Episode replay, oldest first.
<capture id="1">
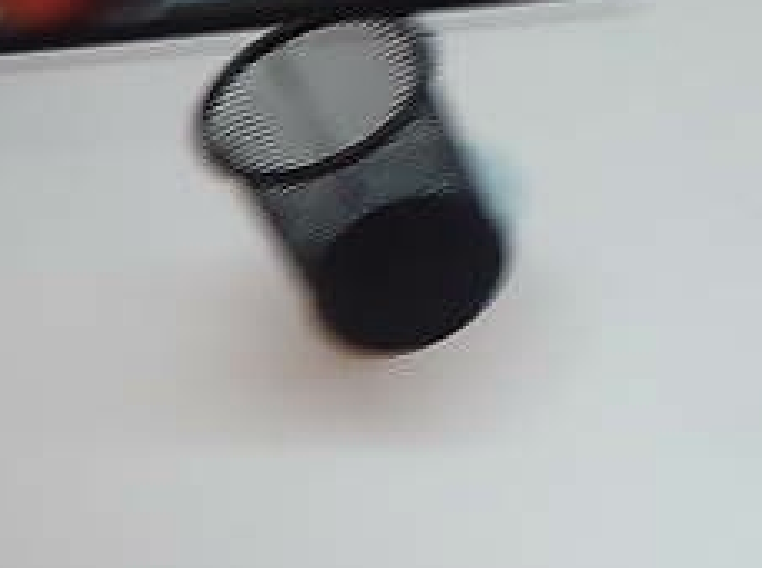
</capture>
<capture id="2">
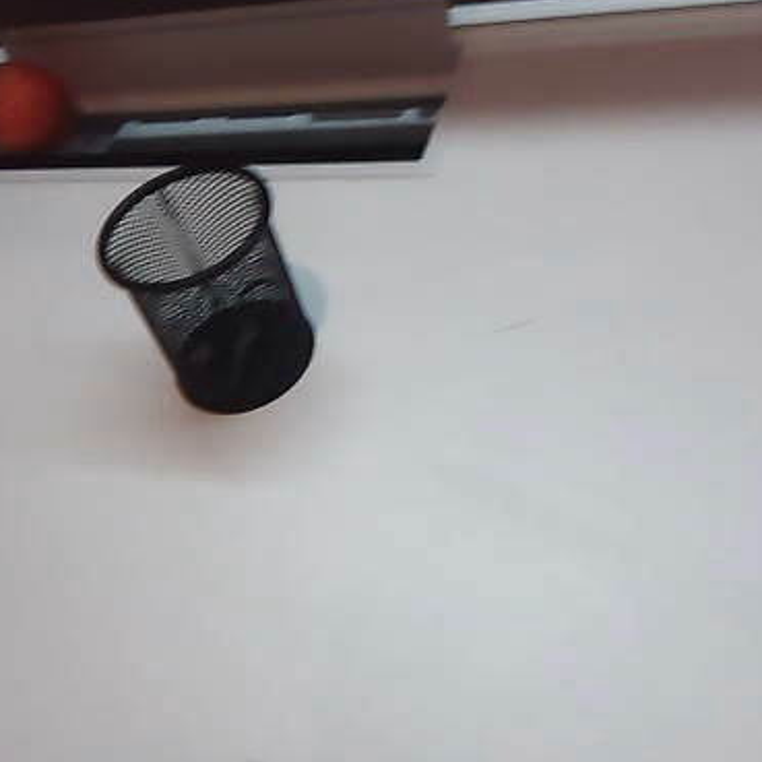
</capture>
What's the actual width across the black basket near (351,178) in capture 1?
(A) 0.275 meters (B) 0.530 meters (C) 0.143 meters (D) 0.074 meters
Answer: D
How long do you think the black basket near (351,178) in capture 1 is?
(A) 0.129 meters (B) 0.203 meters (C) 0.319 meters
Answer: A
